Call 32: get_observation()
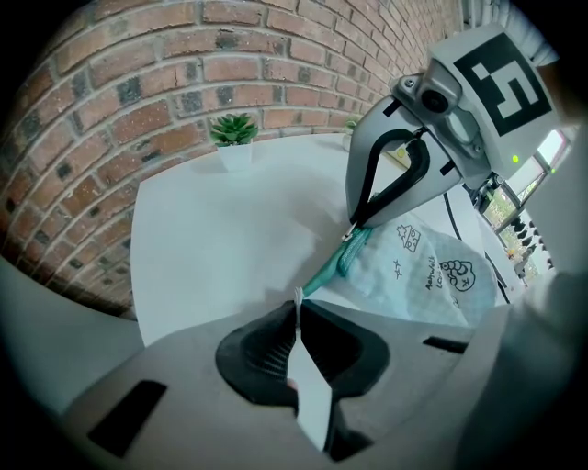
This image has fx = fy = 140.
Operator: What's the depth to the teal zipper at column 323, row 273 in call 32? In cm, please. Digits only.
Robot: 10.9
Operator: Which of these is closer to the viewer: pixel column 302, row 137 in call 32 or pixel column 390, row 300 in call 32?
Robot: pixel column 390, row 300 in call 32
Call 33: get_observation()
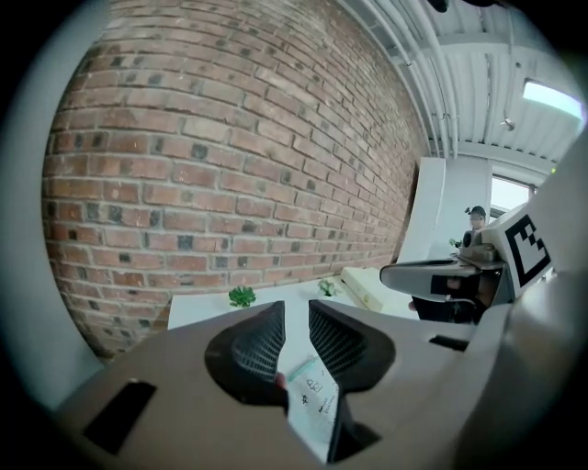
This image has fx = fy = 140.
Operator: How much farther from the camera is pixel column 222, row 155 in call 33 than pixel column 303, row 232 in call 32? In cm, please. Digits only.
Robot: 15.6
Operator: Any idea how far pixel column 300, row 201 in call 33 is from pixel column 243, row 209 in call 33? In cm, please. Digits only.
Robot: 20.4
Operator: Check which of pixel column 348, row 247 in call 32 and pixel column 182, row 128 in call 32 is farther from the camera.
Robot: pixel column 182, row 128 in call 32
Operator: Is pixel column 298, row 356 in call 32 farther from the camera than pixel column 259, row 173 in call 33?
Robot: no
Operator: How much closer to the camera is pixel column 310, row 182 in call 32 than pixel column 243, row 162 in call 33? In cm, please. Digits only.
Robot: 13.2
